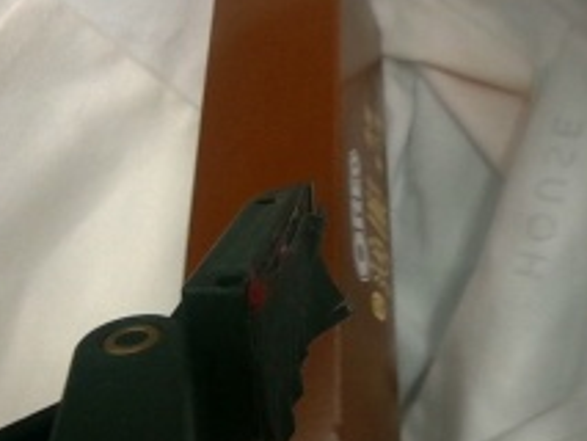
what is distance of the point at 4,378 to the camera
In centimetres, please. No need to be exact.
Roughly 24cm from the viewpoint.
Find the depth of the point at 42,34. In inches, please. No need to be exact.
10in, roughly.
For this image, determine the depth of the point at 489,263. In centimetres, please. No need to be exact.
I'd estimate 18cm.
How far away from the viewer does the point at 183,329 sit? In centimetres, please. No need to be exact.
It's roughly 8cm from the lens.
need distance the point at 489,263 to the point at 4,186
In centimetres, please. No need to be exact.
Straight line: 18cm.
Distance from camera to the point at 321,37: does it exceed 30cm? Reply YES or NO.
NO.
